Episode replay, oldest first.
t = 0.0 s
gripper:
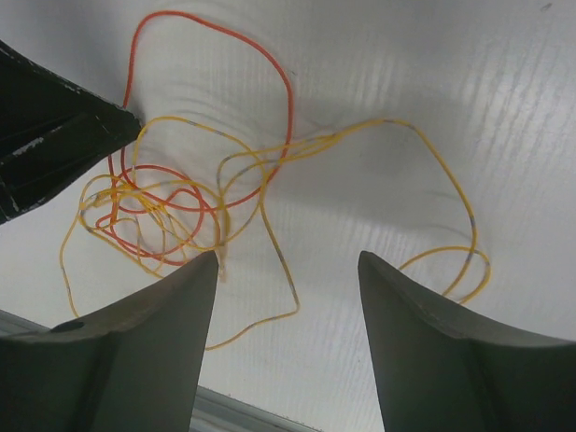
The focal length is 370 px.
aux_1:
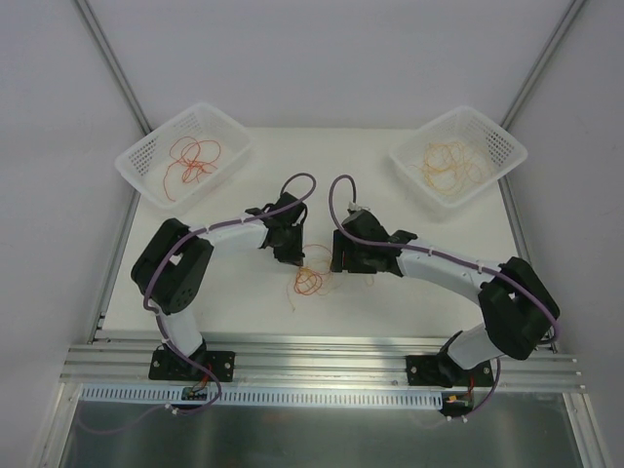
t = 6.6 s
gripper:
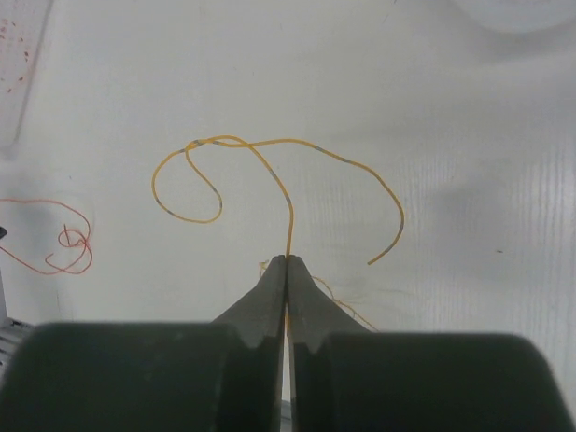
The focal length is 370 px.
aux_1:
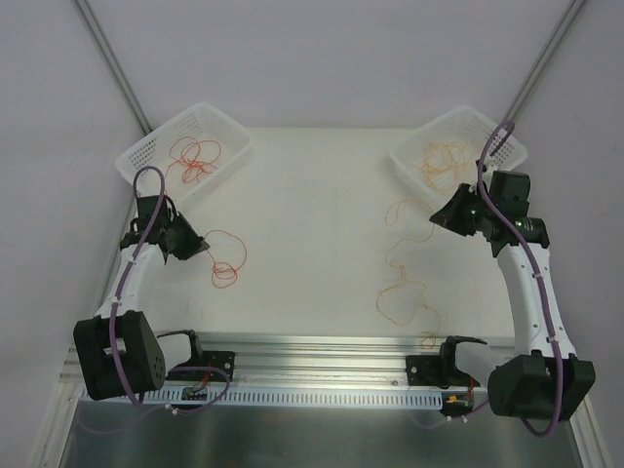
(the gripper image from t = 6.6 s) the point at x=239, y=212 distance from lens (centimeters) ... 43
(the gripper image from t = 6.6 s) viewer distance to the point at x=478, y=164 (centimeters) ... 31
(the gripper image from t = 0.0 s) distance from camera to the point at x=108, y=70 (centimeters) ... 21
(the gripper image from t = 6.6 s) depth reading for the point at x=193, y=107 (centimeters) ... 45
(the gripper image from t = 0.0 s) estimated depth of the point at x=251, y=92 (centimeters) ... 19
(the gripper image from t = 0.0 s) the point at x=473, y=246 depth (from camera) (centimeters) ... 18
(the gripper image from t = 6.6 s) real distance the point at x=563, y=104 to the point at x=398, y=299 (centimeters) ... 21
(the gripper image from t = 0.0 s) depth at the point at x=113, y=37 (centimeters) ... 20
